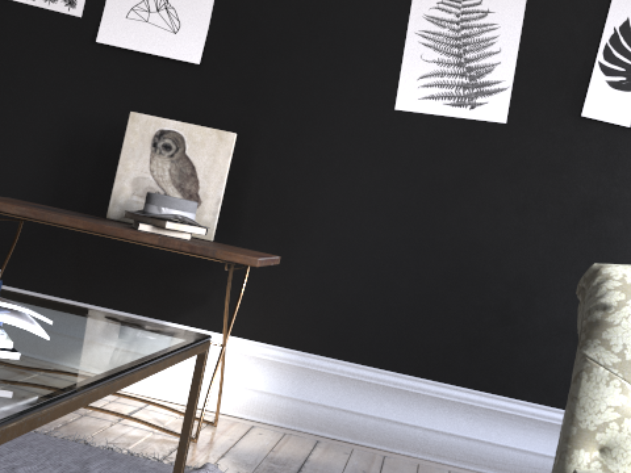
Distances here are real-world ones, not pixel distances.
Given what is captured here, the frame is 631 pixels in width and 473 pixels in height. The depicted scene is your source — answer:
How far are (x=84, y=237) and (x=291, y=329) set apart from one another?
971mm

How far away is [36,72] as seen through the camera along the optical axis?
5.05 m

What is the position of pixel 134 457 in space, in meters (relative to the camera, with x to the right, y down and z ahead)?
(-0.59, 0.72, 3.79)

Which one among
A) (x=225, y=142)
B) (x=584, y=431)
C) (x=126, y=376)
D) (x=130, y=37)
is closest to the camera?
(x=126, y=376)

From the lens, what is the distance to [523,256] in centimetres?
482

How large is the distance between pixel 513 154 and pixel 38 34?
2.08 m

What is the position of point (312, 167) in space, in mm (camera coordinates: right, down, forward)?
(-13, -289, 4918)

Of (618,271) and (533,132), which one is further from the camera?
(533,132)

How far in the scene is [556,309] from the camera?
15.8ft

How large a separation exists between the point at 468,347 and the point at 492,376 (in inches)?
6.1

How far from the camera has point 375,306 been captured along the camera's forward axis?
4883mm

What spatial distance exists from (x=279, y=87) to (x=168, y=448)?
166cm

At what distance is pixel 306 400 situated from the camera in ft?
16.0

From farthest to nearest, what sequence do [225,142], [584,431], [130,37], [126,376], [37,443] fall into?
[130,37], [225,142], [37,443], [584,431], [126,376]

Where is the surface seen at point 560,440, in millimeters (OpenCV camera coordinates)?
(640, 534, 3010)

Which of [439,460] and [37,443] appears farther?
[439,460]

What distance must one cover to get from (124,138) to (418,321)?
142 centimetres

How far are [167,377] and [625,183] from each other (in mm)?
2076

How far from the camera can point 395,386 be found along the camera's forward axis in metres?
4.85

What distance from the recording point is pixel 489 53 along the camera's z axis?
4.83m

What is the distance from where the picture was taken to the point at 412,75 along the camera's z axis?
4.87 meters

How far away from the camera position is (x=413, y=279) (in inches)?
192

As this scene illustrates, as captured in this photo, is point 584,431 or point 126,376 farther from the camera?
point 584,431
